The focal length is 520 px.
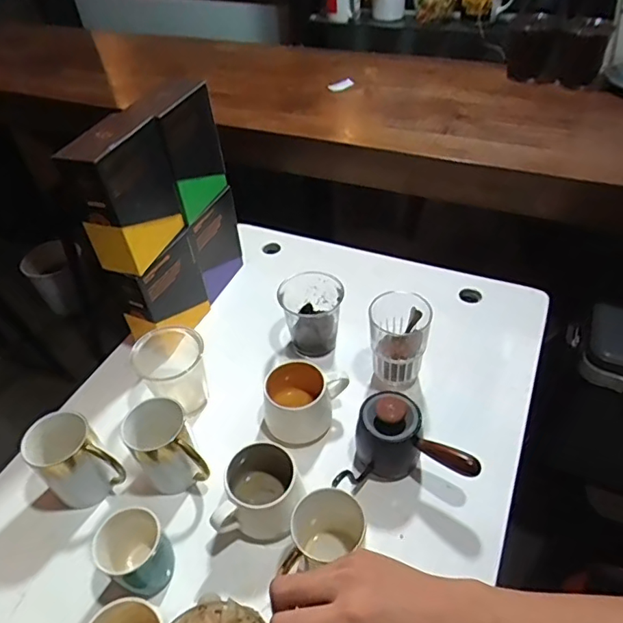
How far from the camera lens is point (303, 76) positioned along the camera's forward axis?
1156 mm

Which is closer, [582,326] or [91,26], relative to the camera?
[582,326]

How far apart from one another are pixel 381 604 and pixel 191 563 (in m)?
0.318

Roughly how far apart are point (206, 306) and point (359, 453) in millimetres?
370

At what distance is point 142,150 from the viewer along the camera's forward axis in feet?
2.032

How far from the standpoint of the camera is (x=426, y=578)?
0.358m

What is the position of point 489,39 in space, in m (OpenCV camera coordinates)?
(0.405, -0.618, 1.172)

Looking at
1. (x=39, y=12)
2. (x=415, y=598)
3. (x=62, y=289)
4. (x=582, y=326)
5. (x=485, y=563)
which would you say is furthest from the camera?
(x=62, y=289)

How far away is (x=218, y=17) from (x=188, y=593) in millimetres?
1432

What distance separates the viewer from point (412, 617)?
320 millimetres

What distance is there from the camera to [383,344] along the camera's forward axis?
0.644 meters

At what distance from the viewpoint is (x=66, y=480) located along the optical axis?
0.579 metres

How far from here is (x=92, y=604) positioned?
54.4cm

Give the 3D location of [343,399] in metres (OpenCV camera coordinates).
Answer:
(0.044, 0.121, 0.710)

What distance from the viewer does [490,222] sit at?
0.939 meters

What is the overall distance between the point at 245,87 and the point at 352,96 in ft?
0.832

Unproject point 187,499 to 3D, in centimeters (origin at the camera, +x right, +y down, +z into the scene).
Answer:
(-14.8, 22.4, 61.5)

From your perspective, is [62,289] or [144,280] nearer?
[144,280]

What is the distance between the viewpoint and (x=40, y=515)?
61.9 cm

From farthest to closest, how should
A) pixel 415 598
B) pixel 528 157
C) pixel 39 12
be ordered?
pixel 39 12, pixel 528 157, pixel 415 598

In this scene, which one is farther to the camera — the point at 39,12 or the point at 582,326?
the point at 39,12

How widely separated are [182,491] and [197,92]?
1.693 ft

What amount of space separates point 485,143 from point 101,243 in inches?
24.57
